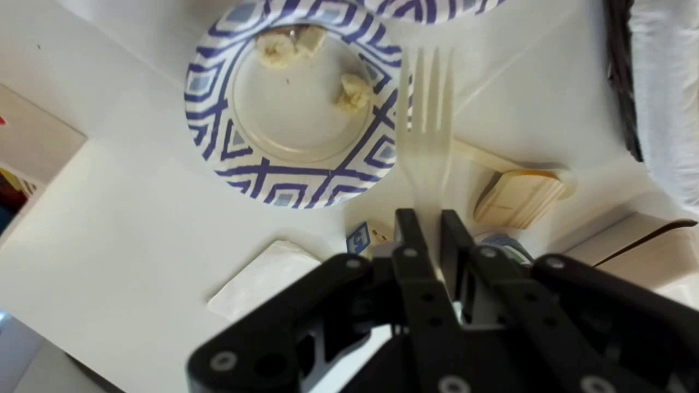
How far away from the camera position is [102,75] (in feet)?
0.884

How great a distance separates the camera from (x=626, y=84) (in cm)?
28.7

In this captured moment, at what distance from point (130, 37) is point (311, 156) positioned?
144mm

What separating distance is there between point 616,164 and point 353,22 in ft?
0.918

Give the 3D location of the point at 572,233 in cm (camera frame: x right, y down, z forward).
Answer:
(22.5, 3.7, 40.9)

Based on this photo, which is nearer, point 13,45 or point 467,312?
point 467,312

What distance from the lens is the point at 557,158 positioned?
351mm

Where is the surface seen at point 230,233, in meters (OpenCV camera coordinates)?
(-0.110, 0.033, 0.364)

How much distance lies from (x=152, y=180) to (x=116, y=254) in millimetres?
93

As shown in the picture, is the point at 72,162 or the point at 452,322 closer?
the point at 452,322

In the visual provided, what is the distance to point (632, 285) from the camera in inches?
4.33

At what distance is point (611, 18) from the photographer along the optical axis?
27.0 cm

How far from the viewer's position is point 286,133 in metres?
0.305

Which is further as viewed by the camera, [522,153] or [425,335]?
[522,153]

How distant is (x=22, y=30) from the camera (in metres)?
0.248

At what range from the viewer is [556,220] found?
396mm

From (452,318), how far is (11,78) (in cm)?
32.0
